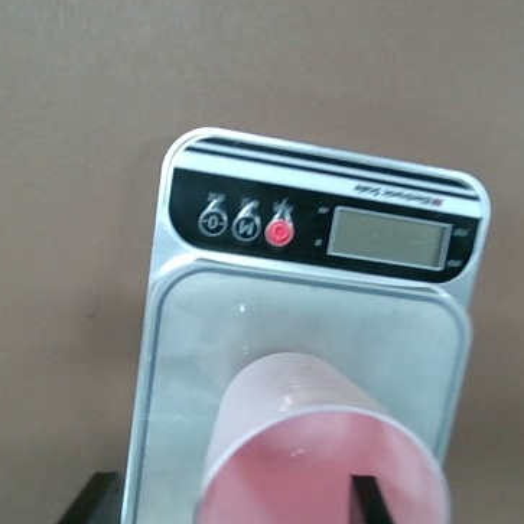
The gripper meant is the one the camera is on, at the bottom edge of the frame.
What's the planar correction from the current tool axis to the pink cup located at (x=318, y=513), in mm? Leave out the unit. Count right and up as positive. 29, -30
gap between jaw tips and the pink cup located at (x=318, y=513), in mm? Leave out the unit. 67
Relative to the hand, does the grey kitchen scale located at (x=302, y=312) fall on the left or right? right
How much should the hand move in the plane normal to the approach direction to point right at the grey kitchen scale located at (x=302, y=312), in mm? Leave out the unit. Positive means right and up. 24, 45
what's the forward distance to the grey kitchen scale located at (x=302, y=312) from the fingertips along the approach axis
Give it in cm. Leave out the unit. 8.0
